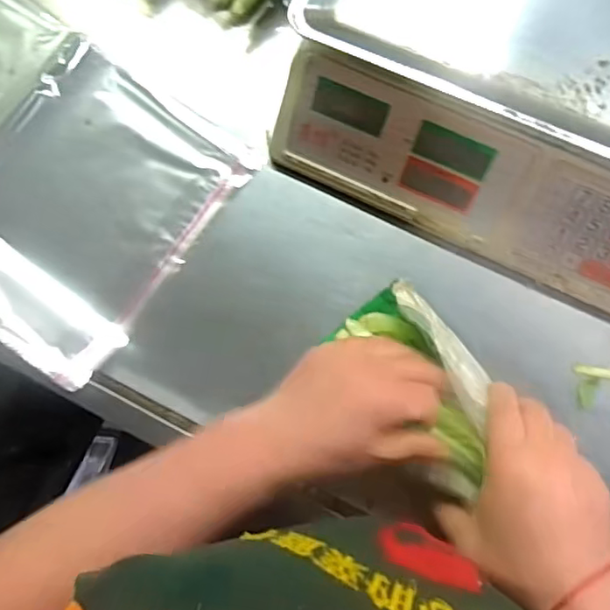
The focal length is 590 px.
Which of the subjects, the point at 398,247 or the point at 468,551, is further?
the point at 398,247

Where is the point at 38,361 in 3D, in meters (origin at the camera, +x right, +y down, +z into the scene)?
(-0.198, 0.040, 0.459)

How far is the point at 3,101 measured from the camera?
51.7 centimetres

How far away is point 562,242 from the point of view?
0.429 metres

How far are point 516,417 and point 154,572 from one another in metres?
0.245

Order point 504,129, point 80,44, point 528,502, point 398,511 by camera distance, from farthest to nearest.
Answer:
point 80,44
point 398,511
point 504,129
point 528,502

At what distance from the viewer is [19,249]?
506mm

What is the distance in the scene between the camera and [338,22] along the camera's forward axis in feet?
1.280

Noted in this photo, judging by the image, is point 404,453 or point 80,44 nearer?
point 404,453

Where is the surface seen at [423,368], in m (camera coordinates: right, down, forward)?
(0.080, 0.040, 0.393)

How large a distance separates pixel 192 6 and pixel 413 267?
0.332 m

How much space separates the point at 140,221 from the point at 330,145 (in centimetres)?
17.6

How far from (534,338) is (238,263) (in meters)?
0.251

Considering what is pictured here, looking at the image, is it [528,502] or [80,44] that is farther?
[80,44]

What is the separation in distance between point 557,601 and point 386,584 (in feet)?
0.456

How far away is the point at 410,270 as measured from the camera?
49.1 centimetres

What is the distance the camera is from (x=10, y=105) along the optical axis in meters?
0.519

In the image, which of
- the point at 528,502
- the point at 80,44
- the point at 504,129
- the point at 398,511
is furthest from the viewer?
the point at 80,44

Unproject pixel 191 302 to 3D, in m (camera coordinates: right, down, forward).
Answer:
(-0.090, -0.004, 0.484)

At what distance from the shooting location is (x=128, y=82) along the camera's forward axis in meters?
0.518

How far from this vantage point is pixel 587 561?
34.2 cm

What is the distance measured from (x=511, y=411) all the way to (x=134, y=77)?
1.375 feet

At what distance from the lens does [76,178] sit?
51.1 cm
